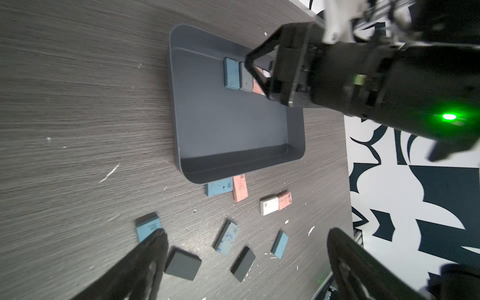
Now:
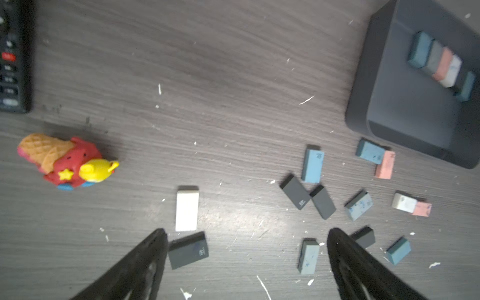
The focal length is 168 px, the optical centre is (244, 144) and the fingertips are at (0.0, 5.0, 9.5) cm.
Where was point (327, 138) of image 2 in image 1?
[162, 198]
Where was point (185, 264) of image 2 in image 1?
out of view
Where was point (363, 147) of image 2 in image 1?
[208, 186]
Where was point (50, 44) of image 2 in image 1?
out of view
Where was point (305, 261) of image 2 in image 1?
out of view
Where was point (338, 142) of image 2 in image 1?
[179, 194]
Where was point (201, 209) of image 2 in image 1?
out of view
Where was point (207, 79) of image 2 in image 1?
out of view
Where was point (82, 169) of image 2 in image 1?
out of view
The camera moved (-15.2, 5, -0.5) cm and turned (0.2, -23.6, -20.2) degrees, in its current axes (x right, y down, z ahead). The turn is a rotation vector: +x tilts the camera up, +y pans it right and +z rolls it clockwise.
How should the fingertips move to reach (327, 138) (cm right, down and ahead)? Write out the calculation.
Match in image 1: (162, 198)
Lens distortion: small
Without the rotation = (162, 198) rotated by (-0.2, 23.6, 20.2) degrees = (224, 176)
Parallax in x = 224 − 327 = -103 px
Pixels from centre = 224 − 244 = -20 px
Depth = (focal length × move right − pixels from centre × move ahead) ÷ parallax = (168 × (-15.2) − (-20) × (-0.5)) ÷ (-103) = (-2553.6 − 10) ÷ (-103) = -2563.6 ÷ (-103) = 24.9 cm
Right of the camera = (x − centre x) × depth ÷ focal length = (327 − 244) × 24.9 ÷ 168 = 12.3 cm
Down from the camera = (y − centre y) × depth ÷ focal length = (138 − 144) × 24.9 ÷ 168 = -0.9 cm
From the fingertips = (right, down, depth) − fingertips = (12.3, -0.9, 24.9) − (0.0, 5.0, 9.5) = (12.3, -5.9, 15.4) cm
Between the fingers? no
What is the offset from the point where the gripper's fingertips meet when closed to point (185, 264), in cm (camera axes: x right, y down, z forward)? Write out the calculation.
Match in image 1: out of view, so can't triangulate
Depth by eye ≈ 20.3 cm
Right of the camera ≈ -7.2 cm
Down from the camera ≈ 13.7 cm
From the fingertips = (right, down, depth) − fingertips = (-7.2, 13.7, 20.3) − (0.0, 5.0, 9.5) = (-7.2, 8.7, 10.8) cm
Between the fingers? no
